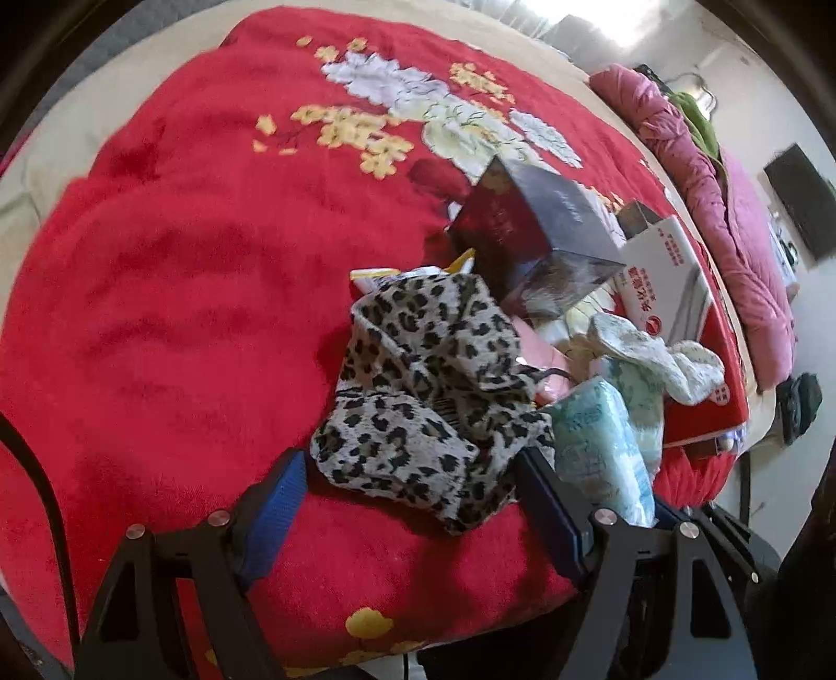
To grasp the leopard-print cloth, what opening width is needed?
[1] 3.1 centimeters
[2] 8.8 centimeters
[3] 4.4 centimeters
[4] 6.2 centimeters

[2] 8.8 centimeters

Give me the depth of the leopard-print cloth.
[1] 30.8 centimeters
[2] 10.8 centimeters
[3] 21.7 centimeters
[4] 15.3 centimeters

[2] 10.8 centimeters

